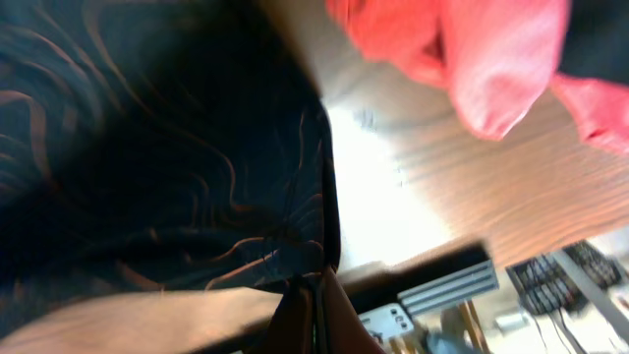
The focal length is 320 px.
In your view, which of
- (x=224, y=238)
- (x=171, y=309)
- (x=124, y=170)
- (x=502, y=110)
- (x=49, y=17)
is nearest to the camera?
(x=49, y=17)

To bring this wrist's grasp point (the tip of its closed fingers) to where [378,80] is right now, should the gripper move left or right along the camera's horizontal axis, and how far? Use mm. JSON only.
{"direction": "right", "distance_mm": 45}

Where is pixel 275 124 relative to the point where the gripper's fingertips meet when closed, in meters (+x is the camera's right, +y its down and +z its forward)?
(-0.025, -0.070, 0.126)

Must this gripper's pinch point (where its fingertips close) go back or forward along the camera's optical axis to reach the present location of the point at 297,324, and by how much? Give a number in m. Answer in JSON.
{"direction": "back", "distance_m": 0.032}

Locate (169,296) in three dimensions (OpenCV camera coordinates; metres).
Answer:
(-0.145, 0.123, 0.323)

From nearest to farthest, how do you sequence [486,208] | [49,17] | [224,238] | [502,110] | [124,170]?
[49,17]
[502,110]
[124,170]
[224,238]
[486,208]

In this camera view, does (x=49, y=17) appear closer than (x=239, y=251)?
Yes

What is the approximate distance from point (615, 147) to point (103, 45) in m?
0.369

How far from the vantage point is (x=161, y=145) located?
0.223 m

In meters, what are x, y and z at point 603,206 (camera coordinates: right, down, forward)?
(0.287, 0.031, 0.310)

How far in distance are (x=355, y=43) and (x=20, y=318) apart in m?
0.417

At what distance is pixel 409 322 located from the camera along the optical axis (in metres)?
0.356

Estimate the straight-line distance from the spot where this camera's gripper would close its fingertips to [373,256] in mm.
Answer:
242

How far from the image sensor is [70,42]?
180mm

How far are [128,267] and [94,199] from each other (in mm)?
74

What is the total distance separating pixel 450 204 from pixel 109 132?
278 mm

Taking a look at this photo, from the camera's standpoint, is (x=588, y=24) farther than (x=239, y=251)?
No

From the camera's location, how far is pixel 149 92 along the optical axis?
0.660ft

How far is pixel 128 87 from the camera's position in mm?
198

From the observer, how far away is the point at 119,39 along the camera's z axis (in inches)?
7.15

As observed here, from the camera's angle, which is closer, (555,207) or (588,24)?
(588,24)

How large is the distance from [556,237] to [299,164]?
29.1 cm

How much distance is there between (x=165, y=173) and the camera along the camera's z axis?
0.779 feet

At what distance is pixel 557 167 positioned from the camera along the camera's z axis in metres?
0.274

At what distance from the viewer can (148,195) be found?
0.247 metres

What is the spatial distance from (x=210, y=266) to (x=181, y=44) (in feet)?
0.610

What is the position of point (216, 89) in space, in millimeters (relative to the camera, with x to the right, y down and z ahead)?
(-61, -55, 204)
